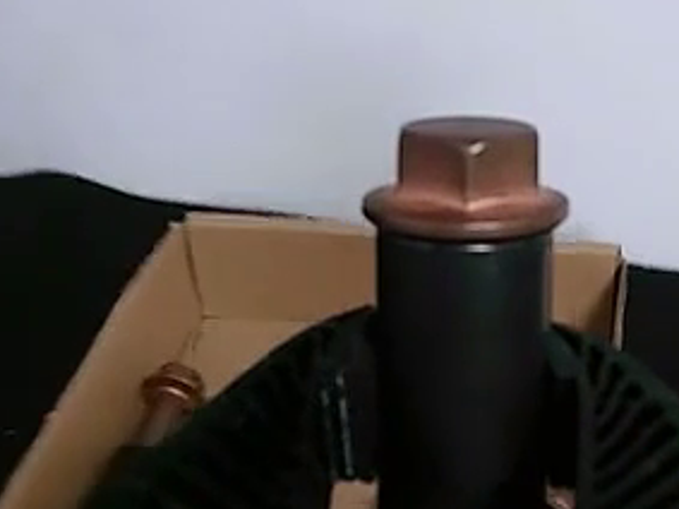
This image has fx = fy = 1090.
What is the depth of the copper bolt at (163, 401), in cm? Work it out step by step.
True span ≈ 2.4 cm
Endpoints: (135, 430), (192, 372)
Span in pixels = √((192 - 135)² + (430 - 372)²) = 81 px
Depth = focal length · true span / span in pixels = 1090 · 2.4 / 81 = 32.3 cm
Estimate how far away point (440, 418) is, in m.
0.115
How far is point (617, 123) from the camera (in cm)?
38.7
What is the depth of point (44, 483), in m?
0.296
